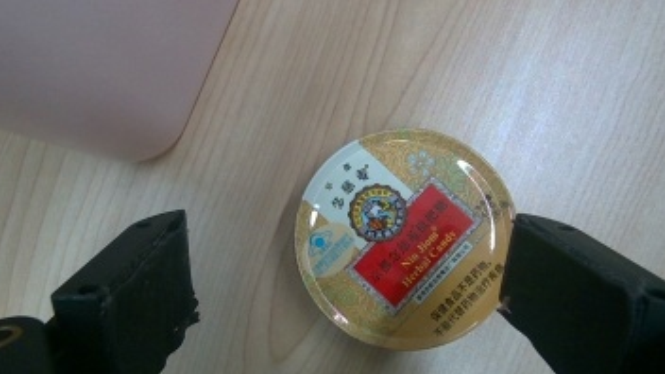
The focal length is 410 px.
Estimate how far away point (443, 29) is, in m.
0.151
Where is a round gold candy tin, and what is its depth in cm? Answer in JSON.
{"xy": [405, 218], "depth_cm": 12.8}
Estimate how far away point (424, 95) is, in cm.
15.1
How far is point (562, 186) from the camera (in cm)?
14.6
